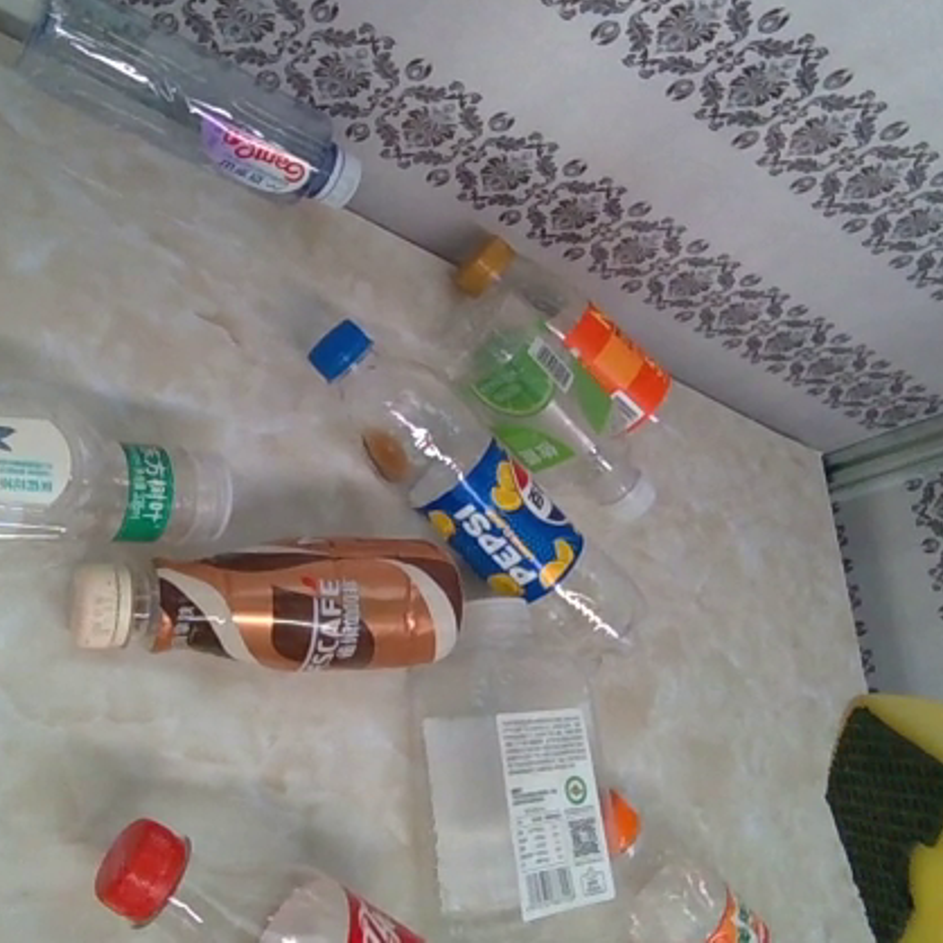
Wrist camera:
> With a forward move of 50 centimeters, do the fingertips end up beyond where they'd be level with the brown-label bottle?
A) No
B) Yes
B)
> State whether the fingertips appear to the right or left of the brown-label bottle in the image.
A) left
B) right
B)
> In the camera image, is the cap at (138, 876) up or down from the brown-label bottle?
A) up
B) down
B)
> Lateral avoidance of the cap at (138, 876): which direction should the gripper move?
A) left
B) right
B)
